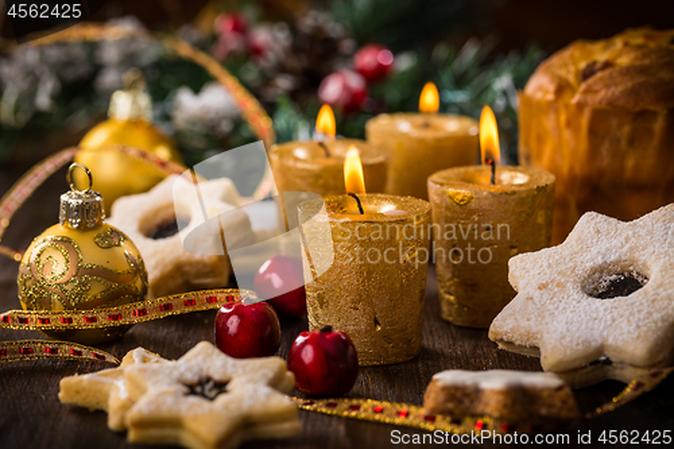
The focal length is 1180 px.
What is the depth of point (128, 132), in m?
0.56
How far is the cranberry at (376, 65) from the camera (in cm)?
63.3
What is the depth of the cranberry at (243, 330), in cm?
41.1
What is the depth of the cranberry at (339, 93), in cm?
60.6
